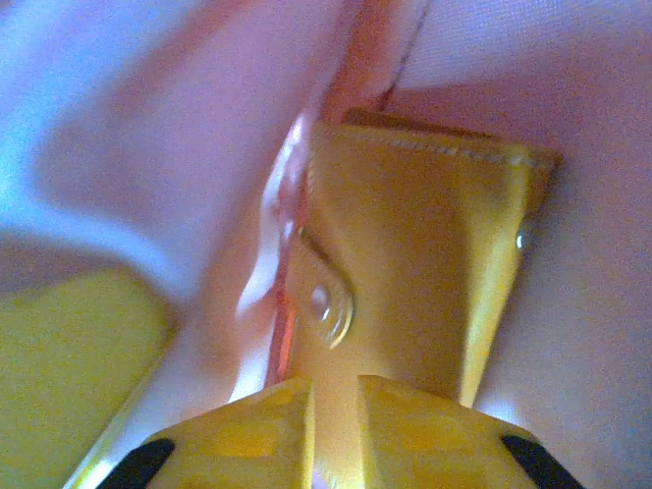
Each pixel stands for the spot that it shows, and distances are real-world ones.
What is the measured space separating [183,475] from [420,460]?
34mm

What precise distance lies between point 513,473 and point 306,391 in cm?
4.1

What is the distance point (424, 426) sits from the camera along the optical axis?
0.229ft

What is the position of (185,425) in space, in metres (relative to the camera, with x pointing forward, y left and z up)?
(0.068, 0.024, -0.030)

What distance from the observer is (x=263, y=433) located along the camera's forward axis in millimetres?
67

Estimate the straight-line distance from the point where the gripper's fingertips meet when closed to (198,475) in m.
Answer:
0.04

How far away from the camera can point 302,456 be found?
6.6 cm

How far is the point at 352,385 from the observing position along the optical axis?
0.347 ft

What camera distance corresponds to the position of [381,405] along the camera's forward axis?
7.4 cm

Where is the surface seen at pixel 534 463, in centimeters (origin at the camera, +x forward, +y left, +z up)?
(5.6, -2.9, -3.0)

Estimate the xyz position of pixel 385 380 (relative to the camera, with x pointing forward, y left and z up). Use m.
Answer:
(0.085, -0.013, -0.028)

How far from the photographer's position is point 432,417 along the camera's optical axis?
7.0 centimetres

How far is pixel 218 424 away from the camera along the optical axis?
6.9 cm

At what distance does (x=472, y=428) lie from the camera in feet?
0.22

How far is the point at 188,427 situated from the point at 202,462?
0.42 inches

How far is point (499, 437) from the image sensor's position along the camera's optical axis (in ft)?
0.20

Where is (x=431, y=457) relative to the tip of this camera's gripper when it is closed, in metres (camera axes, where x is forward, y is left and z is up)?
(-0.035, -0.013, 0.004)
